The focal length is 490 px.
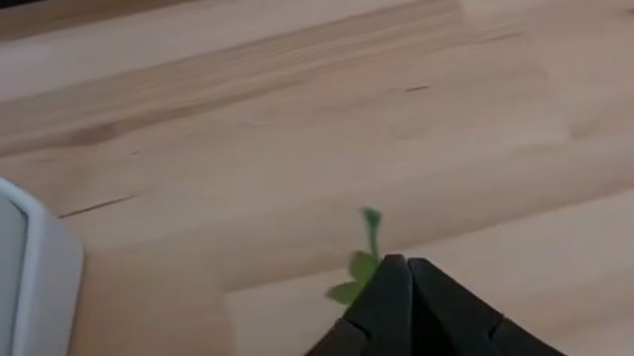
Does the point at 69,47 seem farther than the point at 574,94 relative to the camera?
Yes

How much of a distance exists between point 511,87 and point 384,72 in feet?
0.15

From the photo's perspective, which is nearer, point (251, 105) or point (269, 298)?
point (269, 298)

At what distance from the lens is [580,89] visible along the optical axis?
16.7cm

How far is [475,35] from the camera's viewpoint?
0.18 metres

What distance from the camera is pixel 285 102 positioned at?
0.580ft

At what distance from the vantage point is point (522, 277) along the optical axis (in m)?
0.15

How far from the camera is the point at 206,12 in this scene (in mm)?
194

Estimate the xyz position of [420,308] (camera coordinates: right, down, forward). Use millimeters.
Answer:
(18, 22, 80)

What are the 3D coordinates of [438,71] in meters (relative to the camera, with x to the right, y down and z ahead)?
(0.044, -0.039, 0.175)

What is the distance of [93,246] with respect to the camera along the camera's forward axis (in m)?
0.17

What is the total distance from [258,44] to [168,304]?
0.10 meters

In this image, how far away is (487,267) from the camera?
5.83 inches

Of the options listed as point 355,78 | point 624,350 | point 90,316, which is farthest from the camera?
point 355,78

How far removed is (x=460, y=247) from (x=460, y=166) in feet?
0.09

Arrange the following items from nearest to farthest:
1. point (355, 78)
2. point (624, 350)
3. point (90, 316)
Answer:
1. point (624, 350)
2. point (90, 316)
3. point (355, 78)

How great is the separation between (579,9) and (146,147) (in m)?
0.17

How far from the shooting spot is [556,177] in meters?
0.16

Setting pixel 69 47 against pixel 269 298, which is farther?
pixel 69 47

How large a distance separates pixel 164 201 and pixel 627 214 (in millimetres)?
154

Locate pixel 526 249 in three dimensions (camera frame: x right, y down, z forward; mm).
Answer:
(67, 23, 149)

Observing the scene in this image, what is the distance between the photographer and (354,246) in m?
0.15
